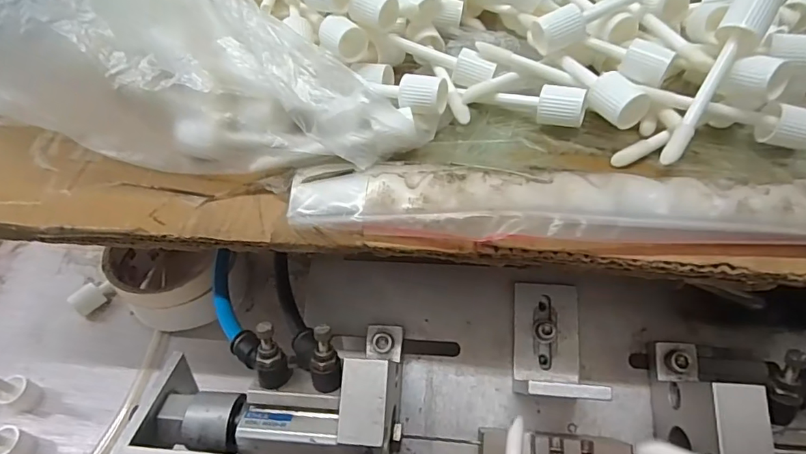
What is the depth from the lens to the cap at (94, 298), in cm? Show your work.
Edges: (73, 308), (110, 282)
True size across the line of sight ≈ 3.4 cm
Size in the image = sqrt((110 - 73)^2 + (308 - 282)^2) = 45 px
Focal length ≈ 490 px
Depth = focal length * true size / size in the image = 490 * 3.4 / 45 = 37.0 cm
